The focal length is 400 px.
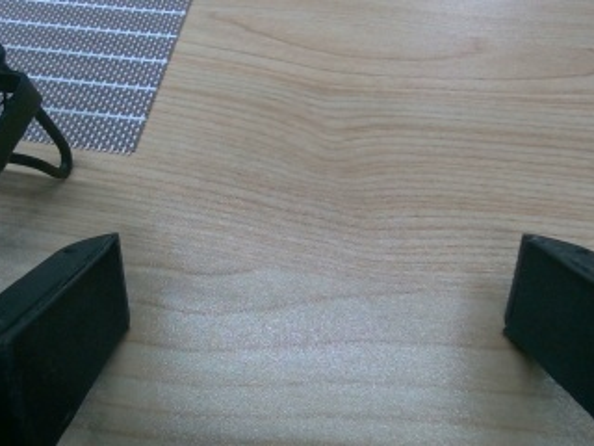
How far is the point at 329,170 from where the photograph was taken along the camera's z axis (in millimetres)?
117

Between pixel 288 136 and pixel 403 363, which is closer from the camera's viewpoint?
pixel 403 363

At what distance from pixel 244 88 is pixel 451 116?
0.219ft

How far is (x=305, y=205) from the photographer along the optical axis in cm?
11.2

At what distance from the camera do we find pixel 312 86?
13.2cm

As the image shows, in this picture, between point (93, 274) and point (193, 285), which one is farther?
point (193, 285)

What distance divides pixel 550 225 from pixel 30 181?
0.145m

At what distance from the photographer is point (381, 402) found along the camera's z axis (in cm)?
9.0

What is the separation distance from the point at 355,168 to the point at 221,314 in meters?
0.056

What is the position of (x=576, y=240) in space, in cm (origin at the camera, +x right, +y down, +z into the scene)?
(7.5, 0.5, 11.0)

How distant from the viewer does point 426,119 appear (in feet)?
0.417

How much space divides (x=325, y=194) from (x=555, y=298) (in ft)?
0.195

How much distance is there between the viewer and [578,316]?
2.75 inches

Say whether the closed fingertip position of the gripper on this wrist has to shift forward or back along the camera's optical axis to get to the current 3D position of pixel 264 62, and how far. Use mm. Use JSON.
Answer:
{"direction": "forward", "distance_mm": 23}

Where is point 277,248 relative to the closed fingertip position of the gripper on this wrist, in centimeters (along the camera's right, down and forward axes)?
(-1.0, 0.0, -0.7)

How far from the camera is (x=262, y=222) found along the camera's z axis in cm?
10.9

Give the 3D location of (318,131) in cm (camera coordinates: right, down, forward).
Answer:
(0.6, -2.8, 12.4)

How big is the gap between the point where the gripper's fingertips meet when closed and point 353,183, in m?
0.021

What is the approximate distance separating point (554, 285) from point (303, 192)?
6.3cm

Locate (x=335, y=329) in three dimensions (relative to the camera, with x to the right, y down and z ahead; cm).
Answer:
(0.9, 2.5, 9.7)

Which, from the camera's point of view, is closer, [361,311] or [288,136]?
[361,311]

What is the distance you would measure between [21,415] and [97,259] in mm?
27

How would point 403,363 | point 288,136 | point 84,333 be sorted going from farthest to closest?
point 288,136
point 403,363
point 84,333

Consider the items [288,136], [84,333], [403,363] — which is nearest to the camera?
[84,333]

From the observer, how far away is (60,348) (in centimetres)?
6.1

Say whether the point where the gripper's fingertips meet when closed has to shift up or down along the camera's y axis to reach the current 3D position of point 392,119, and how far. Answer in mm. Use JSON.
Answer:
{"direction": "up", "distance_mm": 39}

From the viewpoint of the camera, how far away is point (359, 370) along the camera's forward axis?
0.305ft
